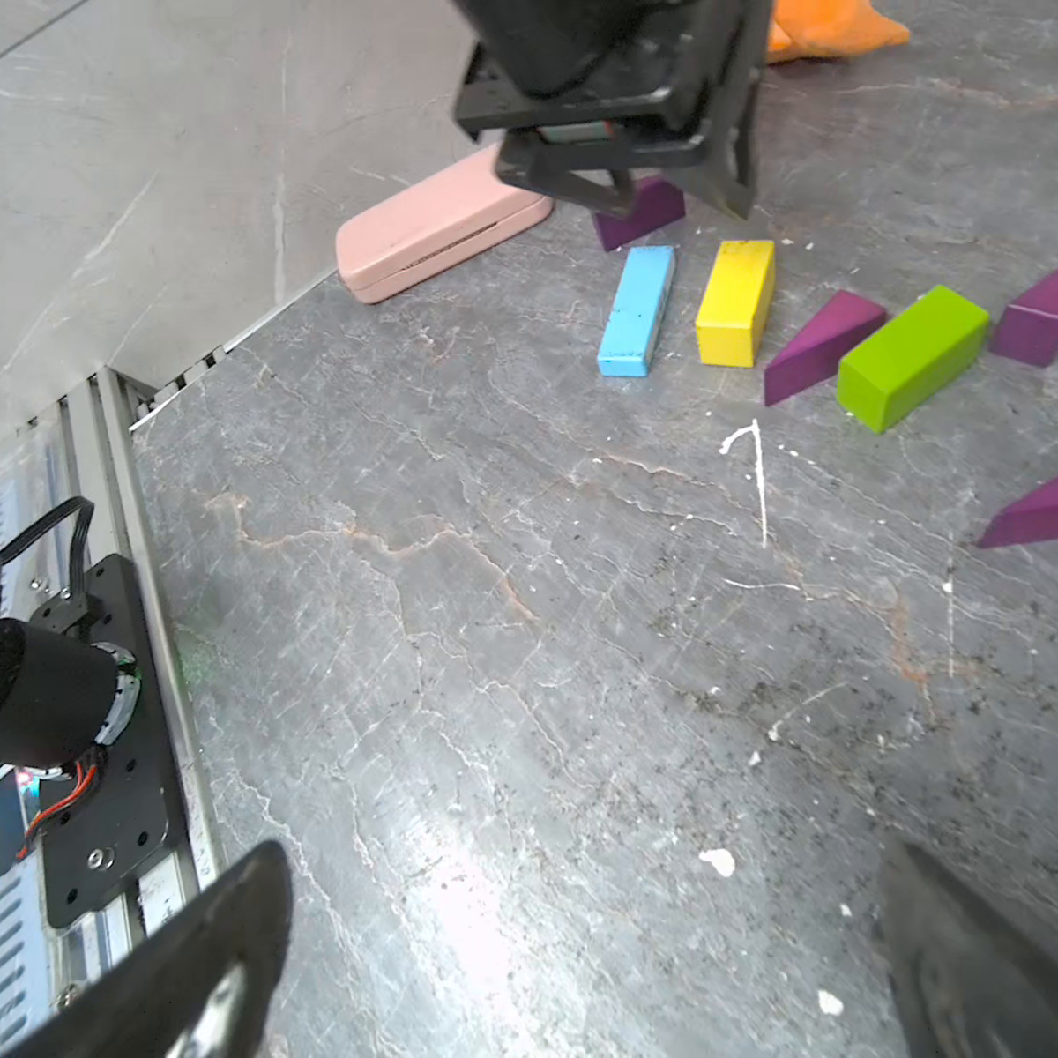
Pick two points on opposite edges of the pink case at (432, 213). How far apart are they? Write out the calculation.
Physical size ≈ 7.1 cm
Opposite edges: (416, 183), (459, 263)
Size in pixels = √((459 − 416)² + (263 − 183)²) = 91 px
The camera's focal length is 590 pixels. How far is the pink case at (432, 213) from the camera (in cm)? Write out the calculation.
Distance = focal length × physical size ÷ size in pixels = 590 × 7.1 ÷ 91 = 46.0 cm
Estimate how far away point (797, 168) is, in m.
0.387
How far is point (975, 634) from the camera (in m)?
0.239
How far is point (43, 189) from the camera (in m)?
0.426
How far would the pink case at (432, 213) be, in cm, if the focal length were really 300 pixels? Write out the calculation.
Distance = focal length × physical size ÷ size in pixels = 300 × 7.1 ÷ 91 = 23.4 cm
